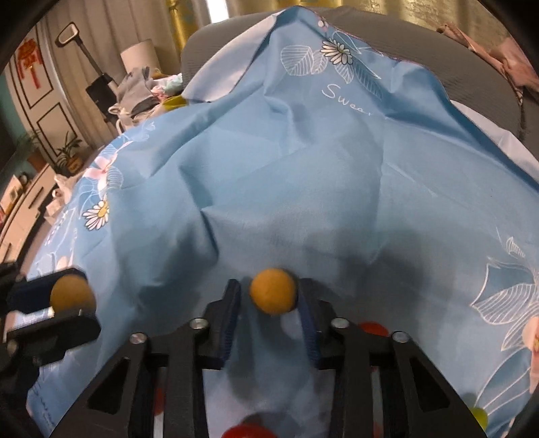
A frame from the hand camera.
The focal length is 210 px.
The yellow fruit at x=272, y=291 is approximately 25 millimetres in width.
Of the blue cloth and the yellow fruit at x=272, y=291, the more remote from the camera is the blue cloth.
